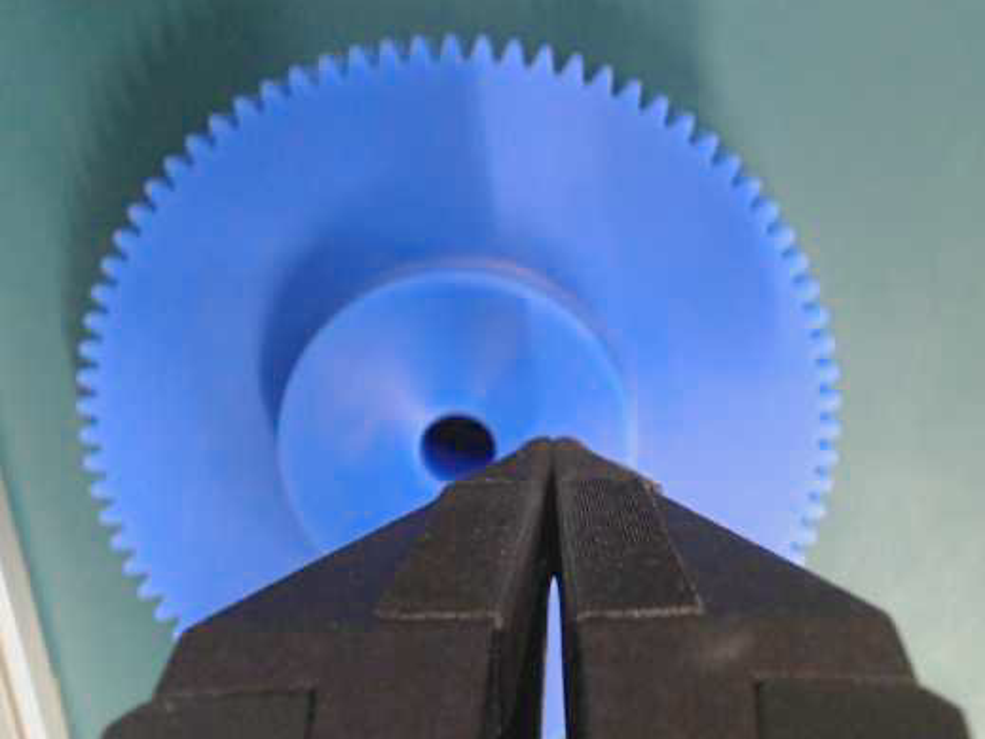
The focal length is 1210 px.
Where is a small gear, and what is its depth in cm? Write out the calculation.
Pixel: (458, 371)
Opposite edges: (84, 358), (808, 271)
Apparent size = √((808 − 84)² + (358 − 271)²) = 729 px
True size ≈ 11.6 cm
Distance = focal length × true size / apparent size = 1210 × 11.6 / 729 = 19.3 cm
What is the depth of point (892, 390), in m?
0.217
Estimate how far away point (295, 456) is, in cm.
18.8
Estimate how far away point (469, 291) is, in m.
0.181
